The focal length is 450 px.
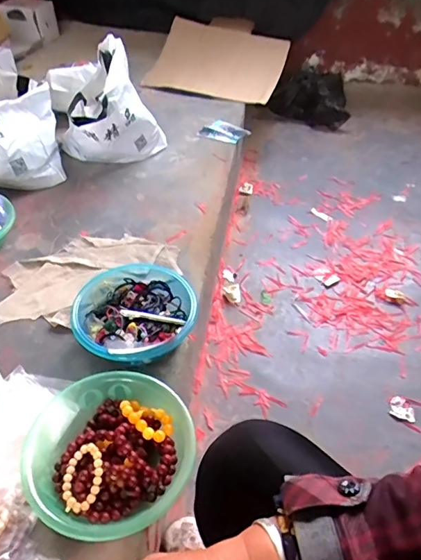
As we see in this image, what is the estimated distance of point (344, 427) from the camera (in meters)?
0.97

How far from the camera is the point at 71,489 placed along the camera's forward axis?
0.63 meters

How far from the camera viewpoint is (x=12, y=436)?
2.343 ft

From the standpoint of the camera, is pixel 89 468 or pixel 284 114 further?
pixel 284 114

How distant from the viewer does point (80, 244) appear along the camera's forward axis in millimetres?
1064

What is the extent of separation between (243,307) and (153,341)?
0.41 metres

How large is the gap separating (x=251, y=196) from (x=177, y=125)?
34.6 cm

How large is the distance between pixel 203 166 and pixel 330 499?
109.2 cm

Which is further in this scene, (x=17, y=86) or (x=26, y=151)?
(x=17, y=86)

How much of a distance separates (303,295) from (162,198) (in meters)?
0.46

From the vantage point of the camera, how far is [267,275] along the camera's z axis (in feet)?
4.18

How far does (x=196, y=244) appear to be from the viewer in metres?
1.06

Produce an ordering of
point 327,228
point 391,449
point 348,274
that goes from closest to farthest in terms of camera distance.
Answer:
point 391,449, point 348,274, point 327,228

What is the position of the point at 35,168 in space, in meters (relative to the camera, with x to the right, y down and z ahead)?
(-0.469, -0.299, 1.205)

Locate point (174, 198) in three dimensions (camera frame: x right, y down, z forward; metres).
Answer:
(-0.098, -0.218, 1.206)

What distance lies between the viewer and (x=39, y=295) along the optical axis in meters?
0.94

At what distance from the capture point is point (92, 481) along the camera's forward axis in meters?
0.62

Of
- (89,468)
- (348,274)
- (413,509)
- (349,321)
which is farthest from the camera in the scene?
(348,274)

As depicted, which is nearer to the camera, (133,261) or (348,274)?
(133,261)

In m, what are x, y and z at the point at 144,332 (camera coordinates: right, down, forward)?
(-0.121, 0.096, 0.825)

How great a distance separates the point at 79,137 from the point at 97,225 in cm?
29.9

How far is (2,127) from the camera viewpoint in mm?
1154

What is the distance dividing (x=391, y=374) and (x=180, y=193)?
70.0 centimetres
